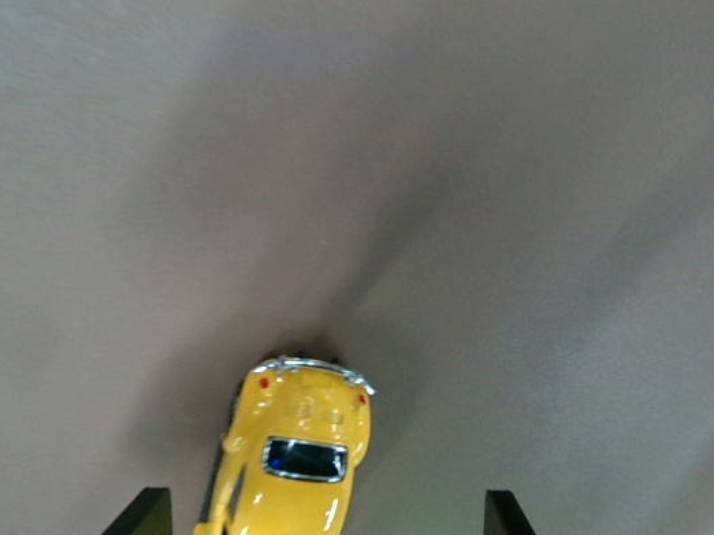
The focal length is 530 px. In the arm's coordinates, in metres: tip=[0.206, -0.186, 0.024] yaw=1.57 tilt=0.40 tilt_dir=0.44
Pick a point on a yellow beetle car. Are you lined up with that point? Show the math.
Yellow beetle car: pixel (267, 532)
Going straight down, the gripper lands at: (330, 499)
Gap right in the image ≈ -0.021 m
Gap up in the image ≈ -0.007 m
Image right, in the arm's axes = (cos(yaw), sin(yaw)) = (cos(1.57), sin(1.57)) = (0.001, 1.000)
Image up, in the arm's axes = (-sin(yaw), cos(yaw)) = (-1.000, 0.001)
Move = gap right * image right + gap up * image up = -0.021 * (0.001, 1.000) + (-0.007) * (-1.000, 0.001) = (0.007, -0.021) m
Goal = tip + move = (0.206, -0.186) + (0.007, -0.021) = (0.213, -0.207) m
Distance to move = sqrt(0.007^2 + (-0.021)^2) = 0.022 m
Lined up (within 0.02 m)? 0.022 >= 0.02, so no
